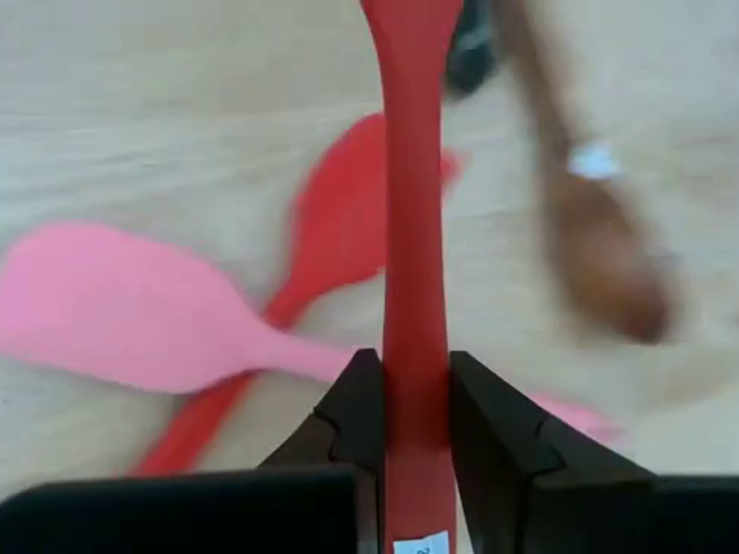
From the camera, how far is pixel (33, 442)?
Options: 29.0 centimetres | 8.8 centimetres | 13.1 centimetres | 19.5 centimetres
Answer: 13.1 centimetres
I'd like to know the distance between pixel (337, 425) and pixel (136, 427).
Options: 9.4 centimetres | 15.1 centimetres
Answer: 9.4 centimetres
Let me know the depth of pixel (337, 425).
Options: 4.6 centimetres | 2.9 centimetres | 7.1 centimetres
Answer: 7.1 centimetres
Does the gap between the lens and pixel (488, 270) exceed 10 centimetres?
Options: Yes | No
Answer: Yes
